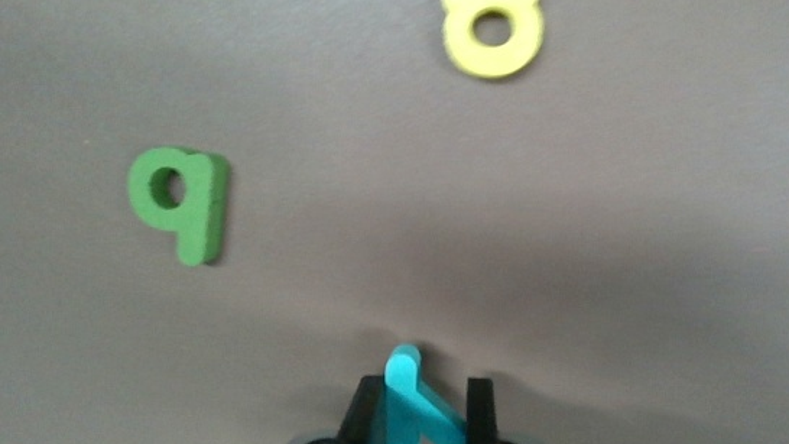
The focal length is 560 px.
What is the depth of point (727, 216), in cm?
15.8
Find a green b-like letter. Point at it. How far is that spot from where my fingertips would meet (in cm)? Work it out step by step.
Where the fingertips would meet: pixel (429, 412), depth ≈ 16.4 cm
Green b-like letter: pixel (197, 217), depth ≈ 15.7 cm
Forward = object depth − fingertip depth = 15.7 − 16.4 = -0.7 cm
Right of the fingertips ≈ -6.5 cm
Down from the fingertips ≈ -5.7 cm
Straight-line distance = √(forward² + right² + down²) = √((-0.7)² + (-6.5)² + (-5.7)²) = 8.7 cm
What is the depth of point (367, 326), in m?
0.167
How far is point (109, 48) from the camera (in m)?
0.158
